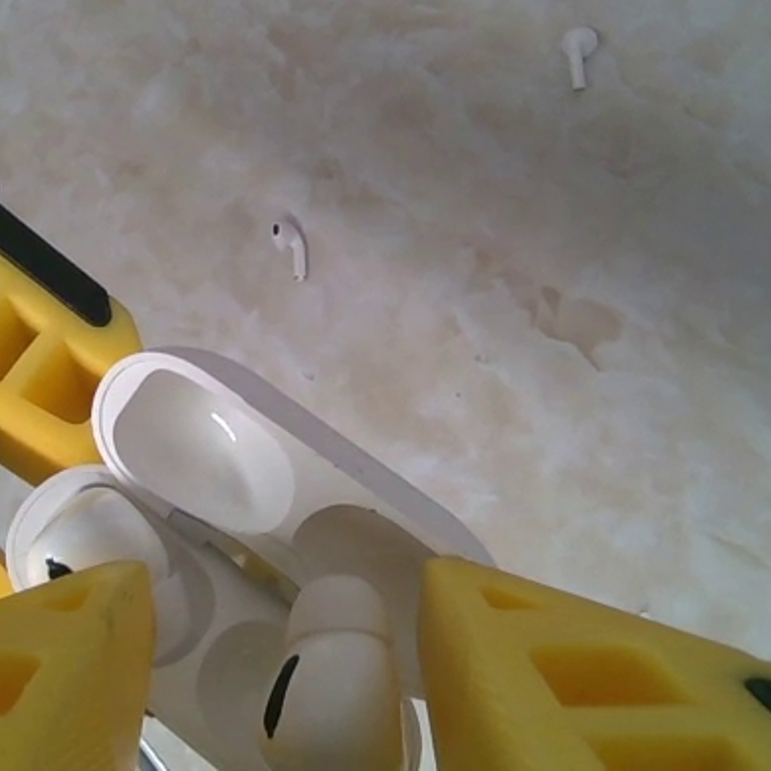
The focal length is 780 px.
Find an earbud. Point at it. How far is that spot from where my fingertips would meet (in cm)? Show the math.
Where the fingertips would meet: at (287, 598), depth: about 9.3 cm
Earbud: at (331, 712), depth: about 7.8 cm
Forward = object depth - fingertip depth = 7.8 - 9.3 = -1.5 cm
Right of the fingertips: about 0.4 cm
Down from the fingertips: about 0.6 cm
Total distance = sqrt(forward^2 + right^2 + down^2) = sqrt((-1.5)^2 + 0.4^2 + 0.6^2) = 1.7 cm
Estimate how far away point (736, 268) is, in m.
0.344
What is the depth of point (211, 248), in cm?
42.2
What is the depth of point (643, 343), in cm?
34.7
